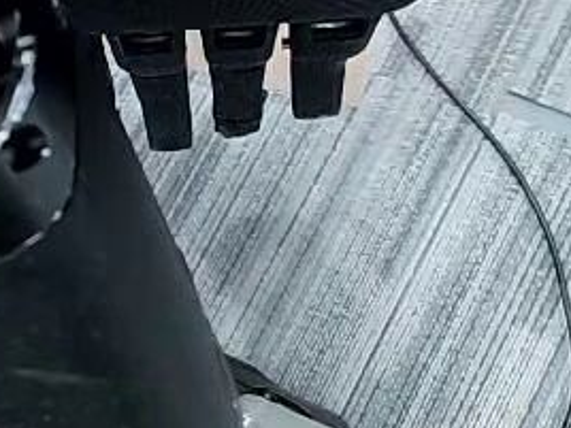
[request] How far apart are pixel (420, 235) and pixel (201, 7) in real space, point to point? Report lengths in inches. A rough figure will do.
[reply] 21
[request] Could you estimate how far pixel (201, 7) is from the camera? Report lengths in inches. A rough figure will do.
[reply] 3
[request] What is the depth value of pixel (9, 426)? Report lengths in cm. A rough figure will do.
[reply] 11
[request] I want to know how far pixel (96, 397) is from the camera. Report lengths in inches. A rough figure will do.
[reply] 4
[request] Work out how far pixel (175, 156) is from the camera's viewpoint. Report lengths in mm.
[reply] 613
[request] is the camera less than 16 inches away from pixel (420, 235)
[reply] No
